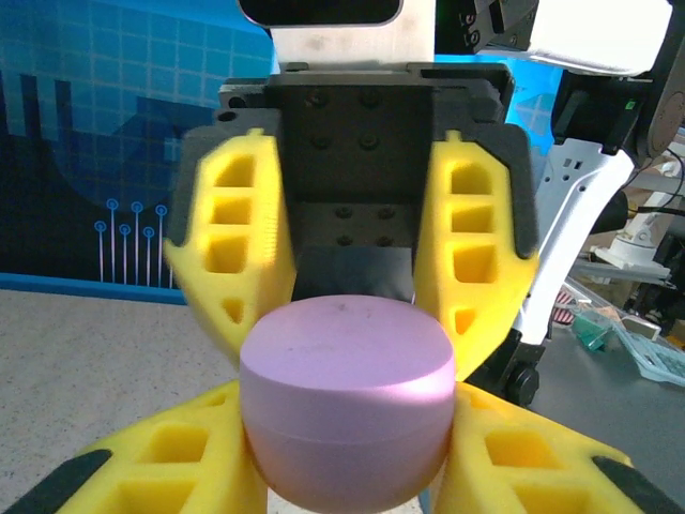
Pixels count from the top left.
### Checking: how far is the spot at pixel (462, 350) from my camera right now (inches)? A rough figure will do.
It's 4 inches away.

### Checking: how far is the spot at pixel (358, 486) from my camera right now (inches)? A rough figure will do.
It's 3 inches away.

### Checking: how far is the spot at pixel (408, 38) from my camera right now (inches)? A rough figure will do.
It's 5 inches away.

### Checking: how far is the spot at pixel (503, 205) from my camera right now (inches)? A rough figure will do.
It's 4 inches away.

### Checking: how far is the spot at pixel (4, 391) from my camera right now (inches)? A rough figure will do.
It's 17 inches away.

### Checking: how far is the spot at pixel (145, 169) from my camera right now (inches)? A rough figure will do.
It's 25 inches away.

